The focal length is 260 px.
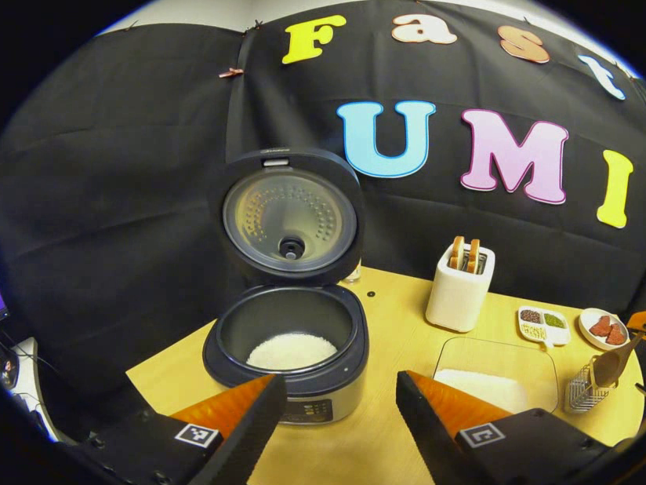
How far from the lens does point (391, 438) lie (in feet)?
0.809

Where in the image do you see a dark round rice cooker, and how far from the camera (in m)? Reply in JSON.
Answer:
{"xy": [287, 351], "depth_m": 0.394}

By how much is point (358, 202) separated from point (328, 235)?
86mm

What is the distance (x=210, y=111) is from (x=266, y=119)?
0.256 metres

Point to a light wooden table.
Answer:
(381, 453)

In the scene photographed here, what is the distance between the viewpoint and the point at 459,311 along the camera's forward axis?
0.452 meters

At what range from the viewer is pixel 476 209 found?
63.0cm

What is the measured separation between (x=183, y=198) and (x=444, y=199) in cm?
90.6

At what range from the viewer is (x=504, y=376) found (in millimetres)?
306

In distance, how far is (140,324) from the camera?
699mm

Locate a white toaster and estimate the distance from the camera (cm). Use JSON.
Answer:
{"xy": [459, 292], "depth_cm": 44.2}

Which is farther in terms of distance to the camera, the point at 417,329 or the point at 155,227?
the point at 155,227

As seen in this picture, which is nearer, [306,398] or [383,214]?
[306,398]

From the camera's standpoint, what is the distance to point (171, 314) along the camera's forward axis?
0.814m

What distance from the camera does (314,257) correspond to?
40.5cm

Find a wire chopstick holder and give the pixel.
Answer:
(584, 391)

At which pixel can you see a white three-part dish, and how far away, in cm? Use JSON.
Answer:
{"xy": [544, 324], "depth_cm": 40.7}

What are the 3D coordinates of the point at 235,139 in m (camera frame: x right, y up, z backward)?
(-0.383, 0.511, -0.959)

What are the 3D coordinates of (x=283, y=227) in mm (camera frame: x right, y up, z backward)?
(-61, 26, -383)

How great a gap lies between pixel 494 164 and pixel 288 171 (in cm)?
62.1

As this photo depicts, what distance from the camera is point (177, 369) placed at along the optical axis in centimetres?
38.6

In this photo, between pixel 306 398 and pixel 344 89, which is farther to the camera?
pixel 344 89
